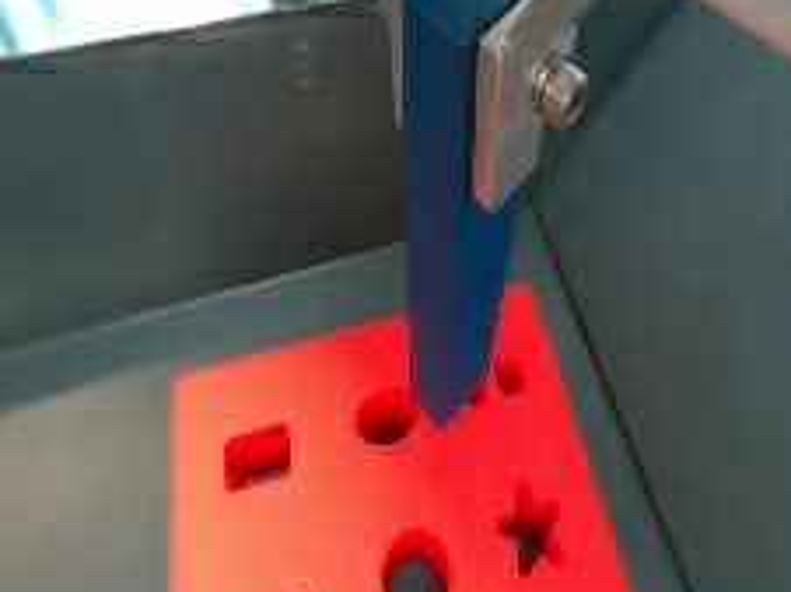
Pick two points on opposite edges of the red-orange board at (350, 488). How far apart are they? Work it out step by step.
Real size ~ 23.5 cm
Endpoints: (173, 488), (596, 488)
Size in pixels = 596 - 173 = 423 px
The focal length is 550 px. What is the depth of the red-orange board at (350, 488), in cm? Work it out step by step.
Distance = focal length * real size / size in pixels = 550 * 23.5 / 423 = 30.6 cm
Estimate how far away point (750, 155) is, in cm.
35.2
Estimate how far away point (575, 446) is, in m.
0.322
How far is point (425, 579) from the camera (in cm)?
31.9
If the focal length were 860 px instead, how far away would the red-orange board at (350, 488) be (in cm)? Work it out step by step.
Distance = focal length * real size / size in pixels = 860 * 23.5 / 423 = 47.8 cm
